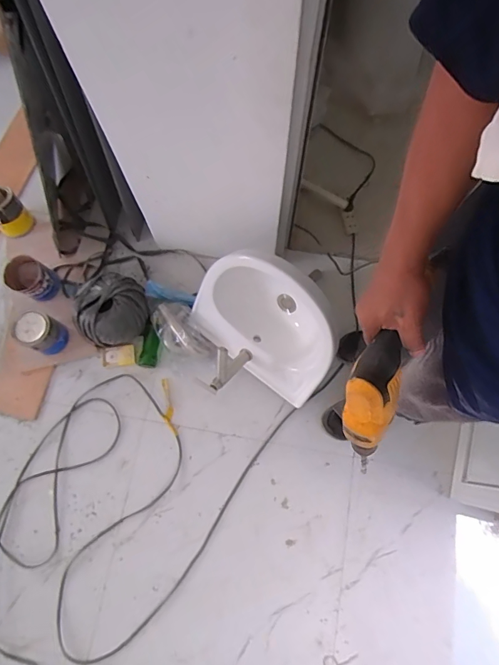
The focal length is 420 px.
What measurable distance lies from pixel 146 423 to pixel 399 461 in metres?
0.710

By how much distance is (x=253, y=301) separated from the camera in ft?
3.846

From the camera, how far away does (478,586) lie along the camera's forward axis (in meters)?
1.058

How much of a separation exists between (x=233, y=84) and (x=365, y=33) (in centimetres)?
76.7

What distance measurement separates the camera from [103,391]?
1.207 metres

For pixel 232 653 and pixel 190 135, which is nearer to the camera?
pixel 190 135

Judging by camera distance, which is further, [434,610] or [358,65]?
[358,65]

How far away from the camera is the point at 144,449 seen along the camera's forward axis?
1.169 metres

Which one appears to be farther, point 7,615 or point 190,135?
point 7,615

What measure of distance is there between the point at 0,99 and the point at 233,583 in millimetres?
1857

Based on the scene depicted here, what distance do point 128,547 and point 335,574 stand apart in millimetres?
540

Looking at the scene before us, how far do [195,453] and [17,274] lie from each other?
0.709 meters

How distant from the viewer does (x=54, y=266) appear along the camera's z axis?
4.166ft

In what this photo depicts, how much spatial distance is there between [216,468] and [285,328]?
0.427 metres

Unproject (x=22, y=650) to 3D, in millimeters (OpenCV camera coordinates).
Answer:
(-560, 787, 1037)

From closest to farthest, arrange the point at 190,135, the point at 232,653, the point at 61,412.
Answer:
the point at 190,135, the point at 232,653, the point at 61,412

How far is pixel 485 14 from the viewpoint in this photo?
29.5 cm

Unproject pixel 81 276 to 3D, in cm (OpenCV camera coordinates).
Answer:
(-51.3, -17.2, 128.1)

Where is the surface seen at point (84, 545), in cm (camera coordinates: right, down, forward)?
(-43.4, 55.9, 110.3)

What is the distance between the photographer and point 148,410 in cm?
119.5

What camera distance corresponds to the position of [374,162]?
143.7 centimetres

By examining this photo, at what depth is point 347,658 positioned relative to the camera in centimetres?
101.3

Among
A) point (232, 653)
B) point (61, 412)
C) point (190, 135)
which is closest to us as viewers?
point (190, 135)
